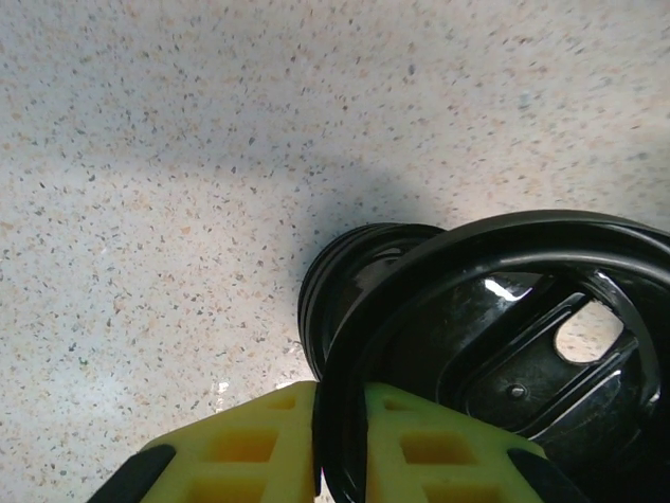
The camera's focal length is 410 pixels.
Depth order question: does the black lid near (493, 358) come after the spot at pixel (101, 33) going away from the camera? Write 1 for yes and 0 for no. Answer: 0
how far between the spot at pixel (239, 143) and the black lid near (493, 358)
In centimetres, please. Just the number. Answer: 17.7
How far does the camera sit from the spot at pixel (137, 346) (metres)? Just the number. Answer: 0.236
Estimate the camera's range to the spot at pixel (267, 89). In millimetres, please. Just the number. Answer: 224
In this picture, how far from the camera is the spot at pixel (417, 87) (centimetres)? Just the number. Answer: 22.4
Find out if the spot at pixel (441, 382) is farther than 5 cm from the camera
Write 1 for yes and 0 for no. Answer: 1
